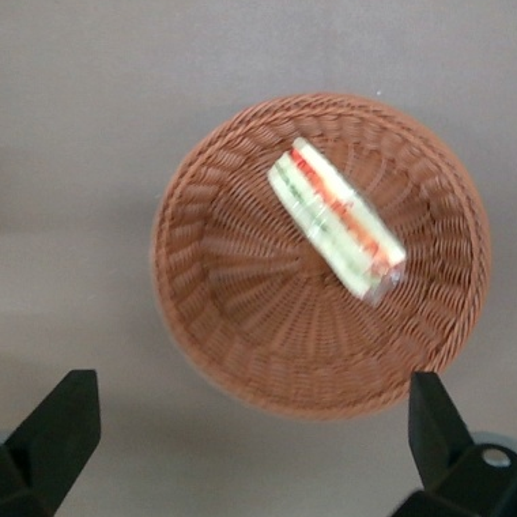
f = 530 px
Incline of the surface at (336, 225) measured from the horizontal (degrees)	42°
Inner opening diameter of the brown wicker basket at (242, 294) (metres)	0.27m
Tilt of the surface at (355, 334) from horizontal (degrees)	1°
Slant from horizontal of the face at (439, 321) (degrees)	58°
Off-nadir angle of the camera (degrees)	16°
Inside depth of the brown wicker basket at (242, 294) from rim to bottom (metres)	0.05m
